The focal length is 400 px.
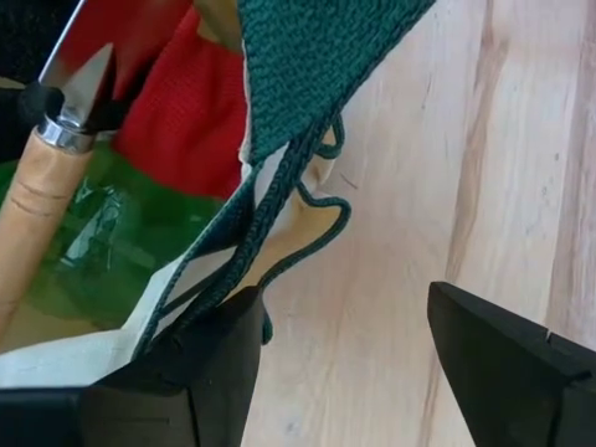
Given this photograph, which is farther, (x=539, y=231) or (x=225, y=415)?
(x=539, y=231)

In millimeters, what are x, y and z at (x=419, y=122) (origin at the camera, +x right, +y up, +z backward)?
(62, 52, -205)

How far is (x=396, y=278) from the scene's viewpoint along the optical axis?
196 mm

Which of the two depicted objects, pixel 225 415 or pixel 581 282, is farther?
pixel 581 282

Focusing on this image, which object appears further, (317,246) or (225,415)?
(317,246)

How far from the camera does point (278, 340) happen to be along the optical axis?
0.205 metres

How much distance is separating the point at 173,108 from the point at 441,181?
130mm

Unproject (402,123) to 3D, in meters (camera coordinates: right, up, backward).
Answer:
(0.054, 0.052, -0.207)

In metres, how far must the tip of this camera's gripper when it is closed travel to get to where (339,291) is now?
0.094

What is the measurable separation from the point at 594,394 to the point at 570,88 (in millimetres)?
189

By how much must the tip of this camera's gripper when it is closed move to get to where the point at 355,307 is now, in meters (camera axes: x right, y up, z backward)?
(0.017, -0.021, -0.089)

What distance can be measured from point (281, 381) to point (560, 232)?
0.152 m

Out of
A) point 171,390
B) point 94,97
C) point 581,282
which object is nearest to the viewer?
point 171,390

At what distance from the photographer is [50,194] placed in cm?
12.9

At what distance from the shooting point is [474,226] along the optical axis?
192mm

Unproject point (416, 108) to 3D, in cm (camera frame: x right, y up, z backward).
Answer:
(6.1, 5.9, -20.6)

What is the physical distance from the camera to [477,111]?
0.655ft

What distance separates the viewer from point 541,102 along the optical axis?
19.4 cm

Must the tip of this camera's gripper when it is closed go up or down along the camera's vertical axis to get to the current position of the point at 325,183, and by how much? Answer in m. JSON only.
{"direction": "up", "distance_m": 0.041}

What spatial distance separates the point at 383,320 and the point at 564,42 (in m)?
0.164

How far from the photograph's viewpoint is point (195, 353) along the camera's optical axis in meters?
0.068

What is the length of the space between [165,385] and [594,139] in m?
0.214

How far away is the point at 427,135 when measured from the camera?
0.666ft

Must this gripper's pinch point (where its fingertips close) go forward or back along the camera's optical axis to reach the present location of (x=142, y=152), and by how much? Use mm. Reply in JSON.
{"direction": "forward", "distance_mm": 34}

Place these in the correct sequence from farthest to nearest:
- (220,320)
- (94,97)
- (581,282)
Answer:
1. (581,282)
2. (94,97)
3. (220,320)

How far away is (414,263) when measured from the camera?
196 mm

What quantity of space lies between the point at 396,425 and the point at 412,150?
0.134m
